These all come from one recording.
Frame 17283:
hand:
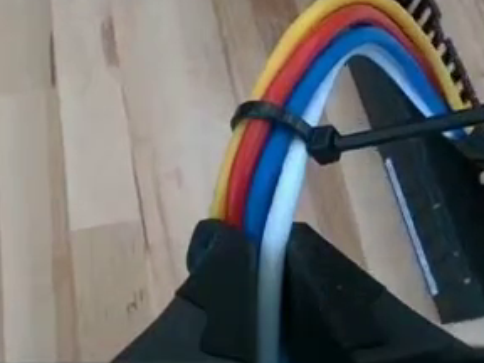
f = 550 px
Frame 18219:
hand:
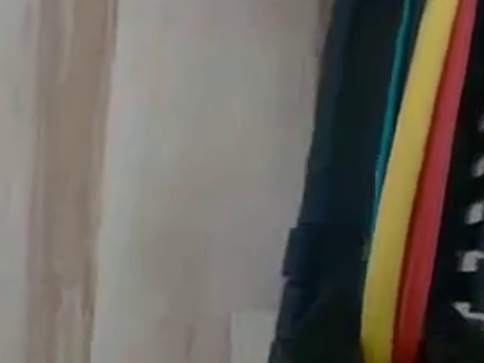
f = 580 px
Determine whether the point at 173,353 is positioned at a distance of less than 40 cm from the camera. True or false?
true
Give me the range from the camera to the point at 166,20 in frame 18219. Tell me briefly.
I'd estimate 18.9 cm.
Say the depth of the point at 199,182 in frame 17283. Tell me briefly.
Close to 35.7 cm.
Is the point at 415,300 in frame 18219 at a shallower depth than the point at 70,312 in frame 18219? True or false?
true
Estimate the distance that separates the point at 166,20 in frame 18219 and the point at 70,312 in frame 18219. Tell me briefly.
About 9.5 cm.
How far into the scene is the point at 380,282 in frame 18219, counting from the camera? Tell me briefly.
About 7.9 cm.
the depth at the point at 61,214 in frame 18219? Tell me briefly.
Depth: 18.7 cm.
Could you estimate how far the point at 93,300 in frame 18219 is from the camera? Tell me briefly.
Around 18.3 cm.
